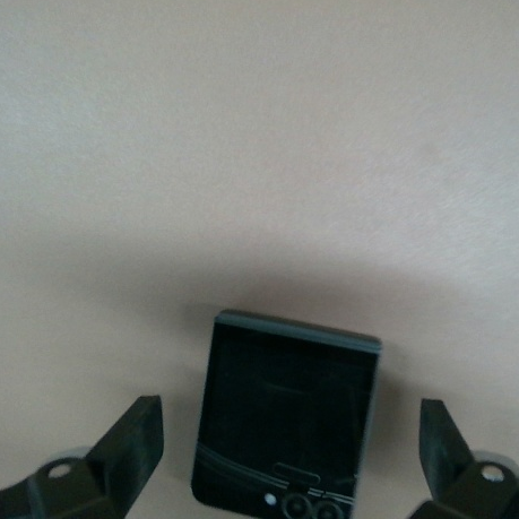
From the lens, the small dark phone is about 18 cm away.
